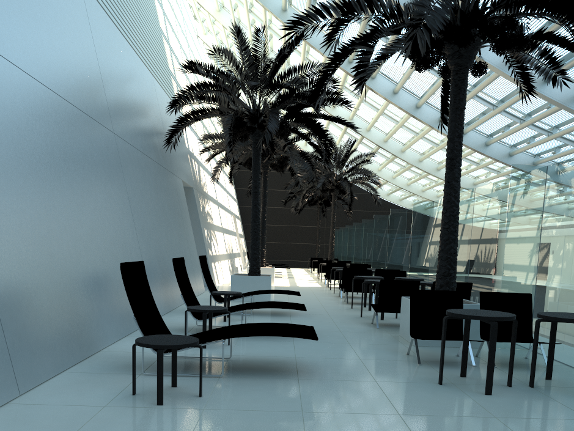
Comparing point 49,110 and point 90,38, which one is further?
point 90,38

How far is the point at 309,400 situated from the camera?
458cm

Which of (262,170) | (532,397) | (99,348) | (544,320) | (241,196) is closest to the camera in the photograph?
(532,397)

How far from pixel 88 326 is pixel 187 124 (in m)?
8.07

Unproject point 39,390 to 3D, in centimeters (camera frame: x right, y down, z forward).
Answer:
(-224, 156, 463)

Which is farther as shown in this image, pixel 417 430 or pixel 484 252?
pixel 484 252

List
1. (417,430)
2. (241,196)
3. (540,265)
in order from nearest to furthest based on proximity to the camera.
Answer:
(417,430) → (540,265) → (241,196)

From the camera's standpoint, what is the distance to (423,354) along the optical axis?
694cm

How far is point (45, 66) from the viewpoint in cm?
714

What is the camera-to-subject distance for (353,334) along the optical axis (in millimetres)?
8554

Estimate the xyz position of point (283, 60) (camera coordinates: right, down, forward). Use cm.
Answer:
(-8, -363, 1374)

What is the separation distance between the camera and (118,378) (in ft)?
16.9

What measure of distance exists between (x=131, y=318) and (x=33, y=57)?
12.0 ft

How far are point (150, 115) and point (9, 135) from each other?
25.6 feet

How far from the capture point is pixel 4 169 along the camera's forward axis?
532 cm

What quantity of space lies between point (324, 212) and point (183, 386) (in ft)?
107

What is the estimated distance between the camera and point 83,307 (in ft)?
20.8

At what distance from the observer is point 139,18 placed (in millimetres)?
14686

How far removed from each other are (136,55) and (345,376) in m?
10.2

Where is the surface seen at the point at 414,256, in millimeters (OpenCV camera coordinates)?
(3177, 1015, 13339)

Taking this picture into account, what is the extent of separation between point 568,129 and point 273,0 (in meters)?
10.8

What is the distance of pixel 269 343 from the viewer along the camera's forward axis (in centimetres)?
739

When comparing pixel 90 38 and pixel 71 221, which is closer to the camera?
pixel 71 221
